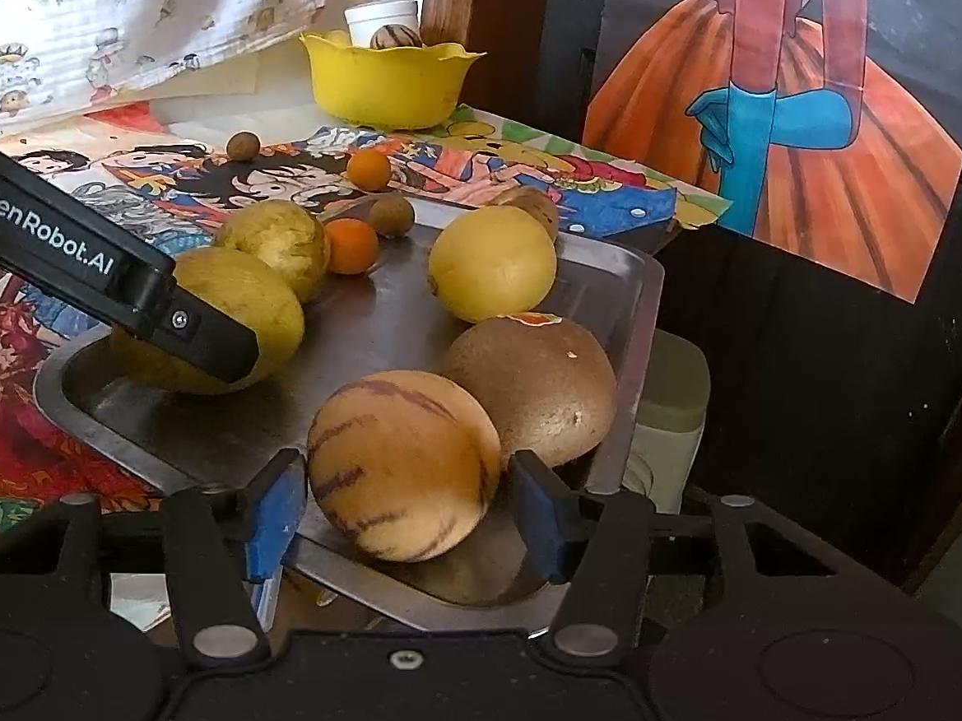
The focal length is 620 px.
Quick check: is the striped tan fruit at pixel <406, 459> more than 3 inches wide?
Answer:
No
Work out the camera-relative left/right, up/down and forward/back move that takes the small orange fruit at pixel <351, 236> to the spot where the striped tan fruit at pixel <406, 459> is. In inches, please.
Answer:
Right: 1.1 inches, down: 2.9 inches, back: 7.4 inches
